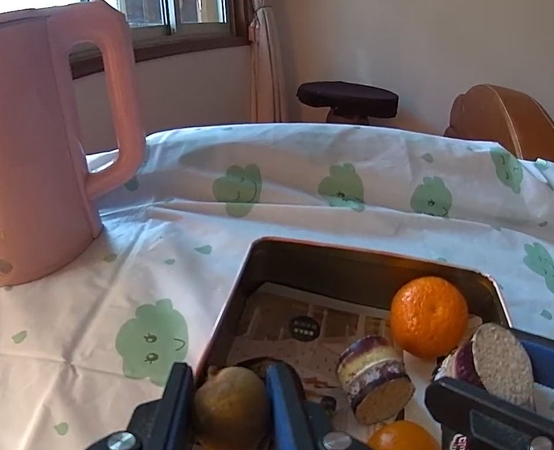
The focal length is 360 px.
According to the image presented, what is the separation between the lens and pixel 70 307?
212 millimetres

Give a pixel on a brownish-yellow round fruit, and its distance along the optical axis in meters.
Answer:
(230, 409), 0.091 meters

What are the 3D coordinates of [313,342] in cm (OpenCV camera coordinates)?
(2.2, 6.6, 19.7)

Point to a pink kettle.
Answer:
(23, 140)

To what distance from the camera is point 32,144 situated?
0.215 metres

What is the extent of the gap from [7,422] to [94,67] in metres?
1.244

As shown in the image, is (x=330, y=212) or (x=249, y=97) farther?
(x=249, y=97)

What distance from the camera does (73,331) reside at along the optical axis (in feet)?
0.631

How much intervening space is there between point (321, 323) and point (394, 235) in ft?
0.424

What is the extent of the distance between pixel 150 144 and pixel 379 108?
5.970 feet

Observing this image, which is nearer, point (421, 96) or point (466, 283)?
point (466, 283)

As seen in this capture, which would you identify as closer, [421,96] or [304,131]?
[304,131]

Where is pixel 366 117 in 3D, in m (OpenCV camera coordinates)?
(0.531, -0.638, 2.011)

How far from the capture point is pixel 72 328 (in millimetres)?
195

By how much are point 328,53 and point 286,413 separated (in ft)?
8.338

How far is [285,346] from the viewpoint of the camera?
0.193 meters

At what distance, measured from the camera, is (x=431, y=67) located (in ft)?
6.853

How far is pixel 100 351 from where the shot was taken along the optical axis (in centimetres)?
18.1

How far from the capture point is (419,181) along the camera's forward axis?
1.096ft

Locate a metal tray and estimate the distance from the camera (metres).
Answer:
[369, 261], 0.203 metres
